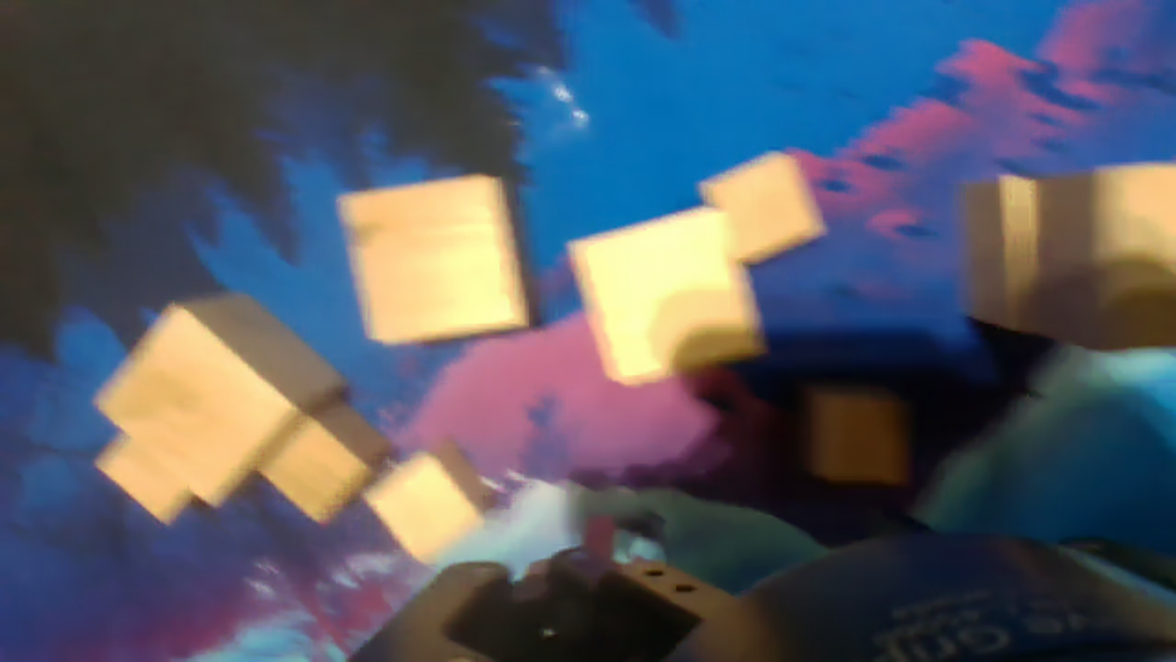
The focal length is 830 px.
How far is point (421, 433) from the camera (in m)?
0.33
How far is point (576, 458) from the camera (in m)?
0.33
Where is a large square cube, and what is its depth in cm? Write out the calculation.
Pixel: (217, 379)
Opposite edges: (161, 459), (280, 321)
Size in pixels = sqrt((280 - 161)**2 + (459 - 321)**2) = 182 px
Physical size ~ 6.4 cm
Depth = focal length * physical size / size in pixels = 830 * 6.4 / 182 = 29.2 cm
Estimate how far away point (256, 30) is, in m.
0.31
